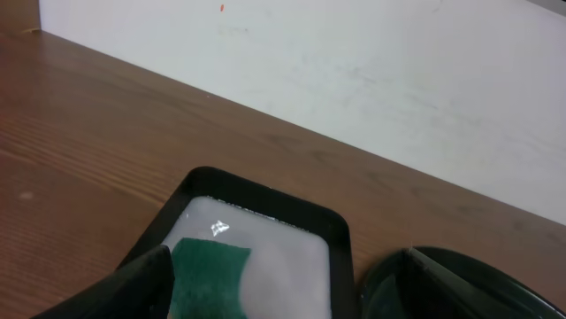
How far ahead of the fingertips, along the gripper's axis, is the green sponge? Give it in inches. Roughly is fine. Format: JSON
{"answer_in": 4}
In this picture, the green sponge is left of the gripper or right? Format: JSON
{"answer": "left"}
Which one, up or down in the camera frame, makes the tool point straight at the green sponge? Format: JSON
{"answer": "down"}
